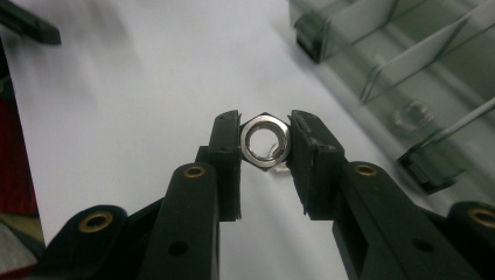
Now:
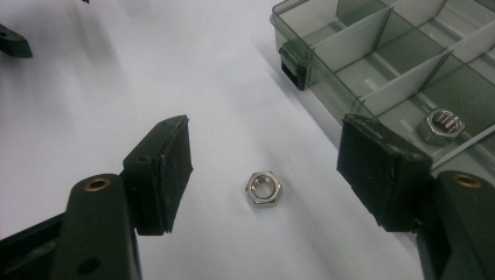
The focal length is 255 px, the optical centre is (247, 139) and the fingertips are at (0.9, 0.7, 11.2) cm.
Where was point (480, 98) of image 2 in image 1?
out of view
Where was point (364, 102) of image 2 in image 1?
[380, 72]
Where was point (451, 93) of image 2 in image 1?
[467, 62]
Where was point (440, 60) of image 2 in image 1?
[456, 28]
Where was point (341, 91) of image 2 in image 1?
[356, 63]
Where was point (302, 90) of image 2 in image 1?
[318, 63]
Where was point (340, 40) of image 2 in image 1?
[356, 12]
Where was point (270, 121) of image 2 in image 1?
[286, 95]
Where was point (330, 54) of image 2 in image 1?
[347, 25]
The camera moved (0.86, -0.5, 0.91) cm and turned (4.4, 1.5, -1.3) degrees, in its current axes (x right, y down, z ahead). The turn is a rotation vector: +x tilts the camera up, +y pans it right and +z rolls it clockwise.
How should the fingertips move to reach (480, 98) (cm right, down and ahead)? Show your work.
In image 1: out of view, so can't triangulate
Estimated depth ≈ 14.7 cm
Right of the camera ≈ 13.6 cm
Down from the camera ≈ -2.4 cm
Offset = (right, down, depth) - fingertips = (13.6, -2.4, 14.7) - (0.9, 0.7, 11.2) = (12.7, -3.1, 3.5) cm
Between the fingers? no
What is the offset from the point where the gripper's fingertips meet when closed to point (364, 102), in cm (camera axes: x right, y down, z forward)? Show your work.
In image 1: (380, 72)
Lens distortion: small
Corrected for the turn = (380, 72) rotated by (-4.4, -1.5, 1.3) degrees = (371, 96)
Disparity in x = 371 - 364 = 7 px, too small to triangulate
Estimated depth ≈ 14.6 cm
Right of the camera = (x - centre x) · depth / focal length = (364 - 247) · 14.6 / 255 = 6.7 cm
Down from the camera = (y - centre y) · depth / focal length = (102 - 139) · 14.6 / 255 = -2.1 cm
Offset = (right, down, depth) - fingertips = (6.7, -2.1, 14.6) - (0.9, 0.7, 11.2) = (5.8, -2.8, 3.4) cm
Between the fingers? no
